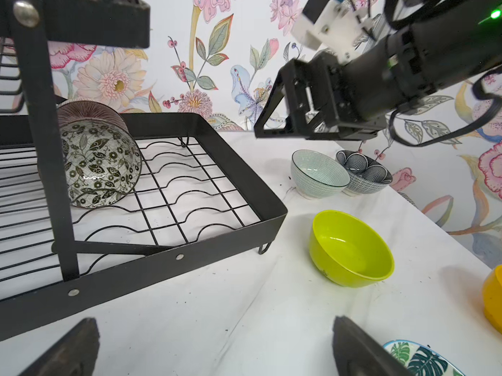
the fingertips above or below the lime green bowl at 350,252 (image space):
below
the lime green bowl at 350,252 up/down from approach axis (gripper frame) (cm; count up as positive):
-16
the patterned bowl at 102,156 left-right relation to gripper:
left
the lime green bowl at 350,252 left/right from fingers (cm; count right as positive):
+21
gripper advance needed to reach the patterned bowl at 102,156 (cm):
28
